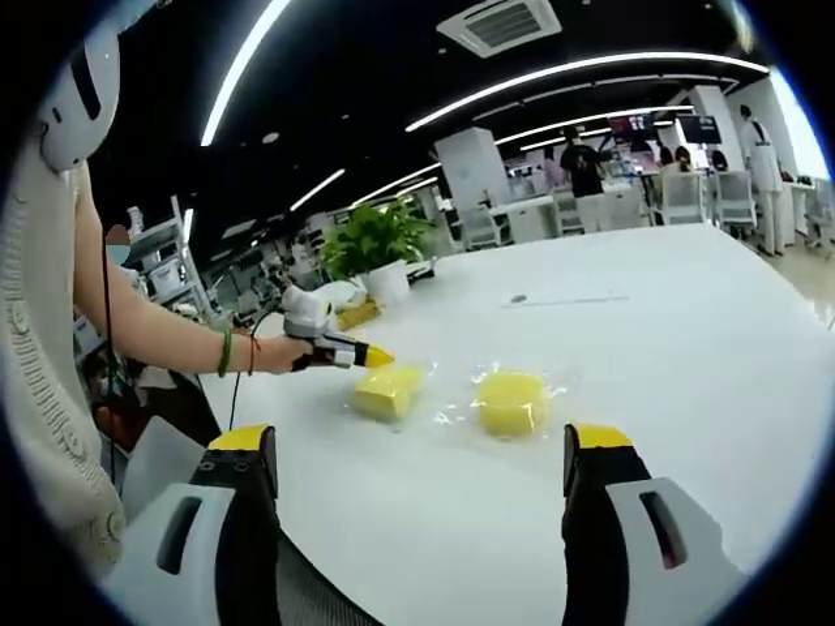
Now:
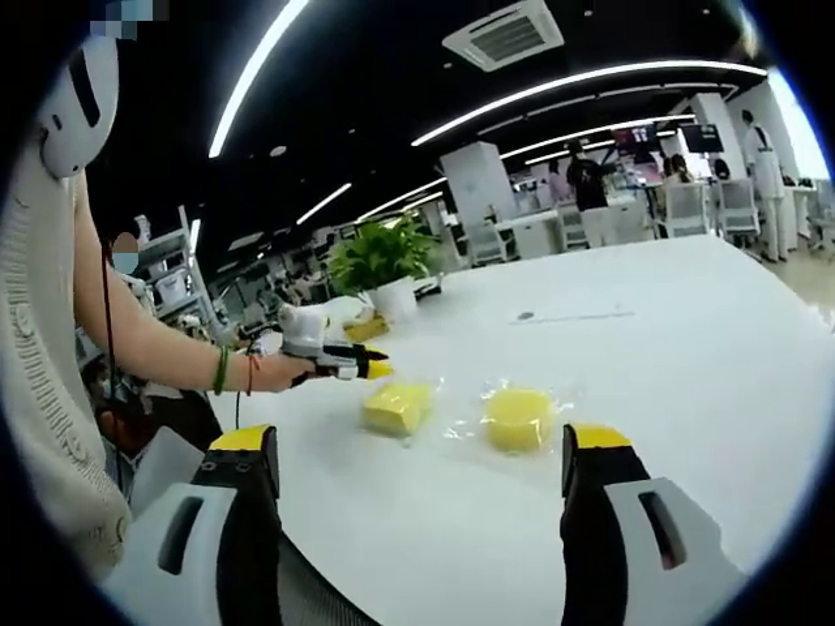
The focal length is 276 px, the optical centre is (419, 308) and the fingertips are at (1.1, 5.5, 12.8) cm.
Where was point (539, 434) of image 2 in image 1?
[531, 419]
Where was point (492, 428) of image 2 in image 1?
[484, 412]
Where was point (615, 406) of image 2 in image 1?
[609, 391]
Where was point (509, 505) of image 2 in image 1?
[501, 491]
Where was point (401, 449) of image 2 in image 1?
[391, 434]
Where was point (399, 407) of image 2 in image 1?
[390, 391]
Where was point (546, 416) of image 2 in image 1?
[538, 401]
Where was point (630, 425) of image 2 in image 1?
[625, 412]
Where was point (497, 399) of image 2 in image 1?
[489, 382]
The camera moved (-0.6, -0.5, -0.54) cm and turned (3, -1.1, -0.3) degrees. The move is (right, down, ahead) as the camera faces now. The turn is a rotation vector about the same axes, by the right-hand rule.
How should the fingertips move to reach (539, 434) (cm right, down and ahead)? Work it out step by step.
In image 1: (531, 419)
Lens distortion: too large to triangulate
Depth by eye ≈ 25.3 cm
Right of the camera ≈ 12.8 cm
Down from the camera ≈ 13.5 cm
Offset = (right, down, depth) - fingertips = (12.8, 13.5, 25.3) - (1.1, 5.5, 12.8) = (11.7, 8.0, 12.5) cm
Would closing now pinch that exact spot? no
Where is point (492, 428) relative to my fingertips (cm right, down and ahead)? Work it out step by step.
In image 1: (484, 412)
Lens distortion: small
With the camera's turn undone = (484, 412) rotated by (-3, 1.1, 0.3) degrees = (490, 430)
Shift in x = 490 - 492 = -2 px, too small to triangulate
Depth by eye ≈ 28.3 cm
Right of the camera ≈ 8.2 cm
Down from the camera ≈ 13.5 cm
Offset = (right, down, depth) - fingertips = (8.2, 13.5, 28.3) - (1.1, 5.5, 12.8) = (7.1, 8.0, 15.5) cm
Would closing now pinch that exact spot? no
